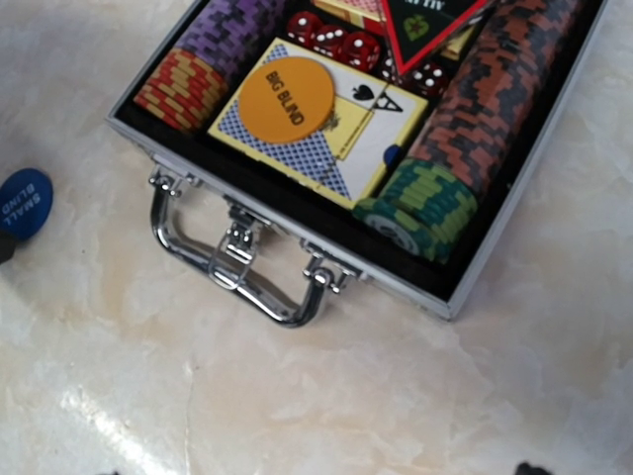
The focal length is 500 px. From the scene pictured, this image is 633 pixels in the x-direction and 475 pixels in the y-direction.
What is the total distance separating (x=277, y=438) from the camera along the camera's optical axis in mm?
226

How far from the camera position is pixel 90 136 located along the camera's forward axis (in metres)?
0.30

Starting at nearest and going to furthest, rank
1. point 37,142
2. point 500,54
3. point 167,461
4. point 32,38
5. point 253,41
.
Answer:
1. point 500,54
2. point 167,461
3. point 253,41
4. point 37,142
5. point 32,38

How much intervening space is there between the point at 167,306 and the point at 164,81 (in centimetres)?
11.5

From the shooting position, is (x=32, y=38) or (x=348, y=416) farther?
(x=32, y=38)

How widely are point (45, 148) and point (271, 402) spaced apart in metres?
0.22

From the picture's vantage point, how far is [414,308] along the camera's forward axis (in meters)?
0.23

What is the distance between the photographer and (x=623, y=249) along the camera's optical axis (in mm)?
216

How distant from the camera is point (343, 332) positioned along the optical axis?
0.23 meters

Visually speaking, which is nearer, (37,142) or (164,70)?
(164,70)

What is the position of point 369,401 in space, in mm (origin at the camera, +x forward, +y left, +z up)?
(222, -26, -74)

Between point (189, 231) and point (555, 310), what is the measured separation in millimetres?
187

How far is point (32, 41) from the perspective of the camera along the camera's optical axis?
340 mm

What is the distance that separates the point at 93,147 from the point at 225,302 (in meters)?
0.14

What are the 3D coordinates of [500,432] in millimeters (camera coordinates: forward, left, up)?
(206, -84, -86)

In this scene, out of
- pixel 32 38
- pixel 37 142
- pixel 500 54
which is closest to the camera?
pixel 500 54

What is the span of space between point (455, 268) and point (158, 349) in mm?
152

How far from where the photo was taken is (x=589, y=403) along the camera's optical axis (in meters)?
0.20

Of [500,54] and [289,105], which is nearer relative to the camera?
[500,54]

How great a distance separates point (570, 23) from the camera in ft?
0.71

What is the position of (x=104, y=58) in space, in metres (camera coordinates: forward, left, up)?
(0.316, 0.140, 0.121)

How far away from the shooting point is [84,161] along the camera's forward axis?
0.29 m

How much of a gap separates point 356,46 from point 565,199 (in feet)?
0.43
